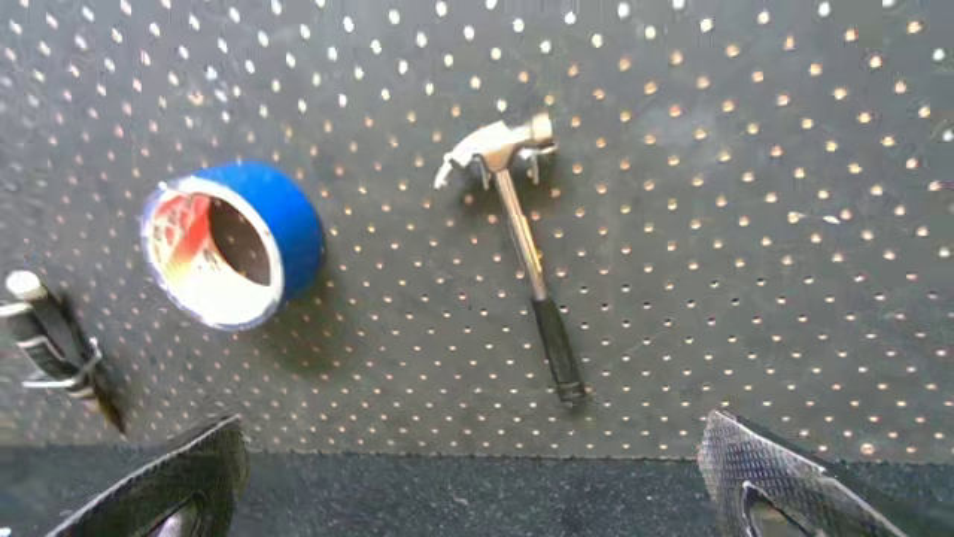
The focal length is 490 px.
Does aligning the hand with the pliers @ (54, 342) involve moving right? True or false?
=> false
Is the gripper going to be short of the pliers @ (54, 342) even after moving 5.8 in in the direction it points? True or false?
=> true
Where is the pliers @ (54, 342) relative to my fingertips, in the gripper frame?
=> 12.4 in to the left / 5.6 in down / 8.4 in forward
